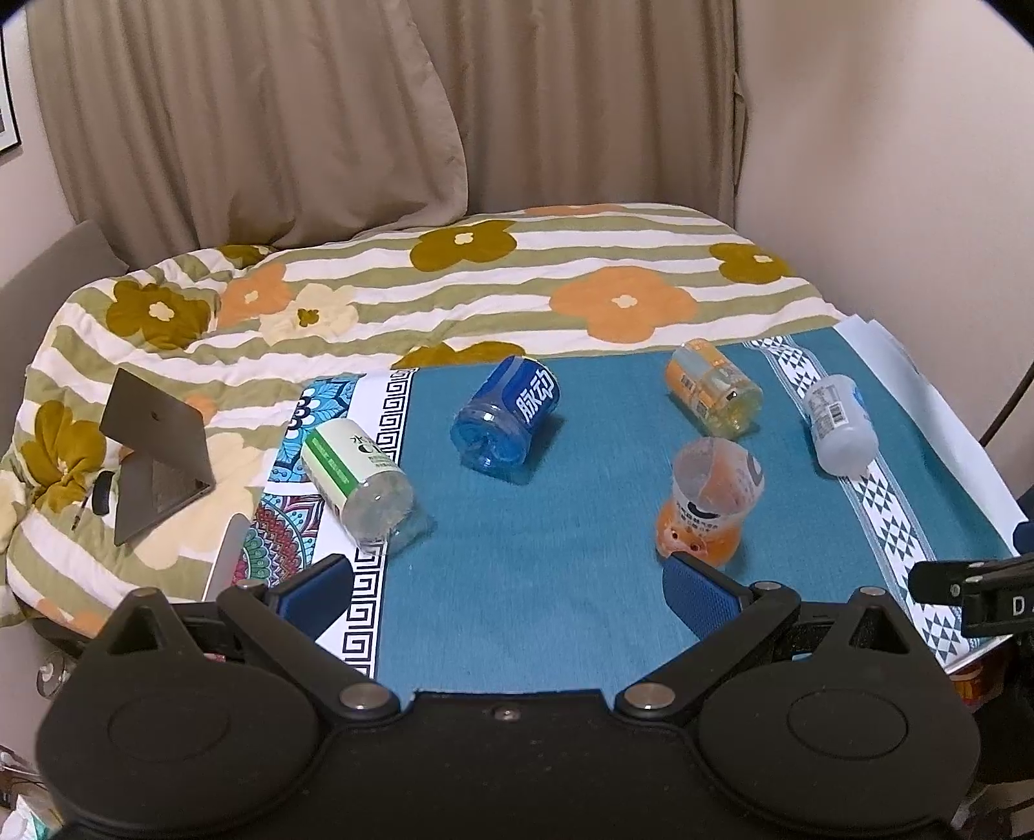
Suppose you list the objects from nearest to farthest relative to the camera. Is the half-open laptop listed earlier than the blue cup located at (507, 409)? No
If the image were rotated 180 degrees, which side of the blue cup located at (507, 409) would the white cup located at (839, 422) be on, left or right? Left
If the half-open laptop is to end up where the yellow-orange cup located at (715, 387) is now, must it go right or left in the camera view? Right
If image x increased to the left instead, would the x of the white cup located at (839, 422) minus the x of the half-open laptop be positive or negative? Negative
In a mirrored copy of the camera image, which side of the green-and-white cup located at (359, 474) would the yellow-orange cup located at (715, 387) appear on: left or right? Left
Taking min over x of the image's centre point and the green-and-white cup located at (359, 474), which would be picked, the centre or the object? The object
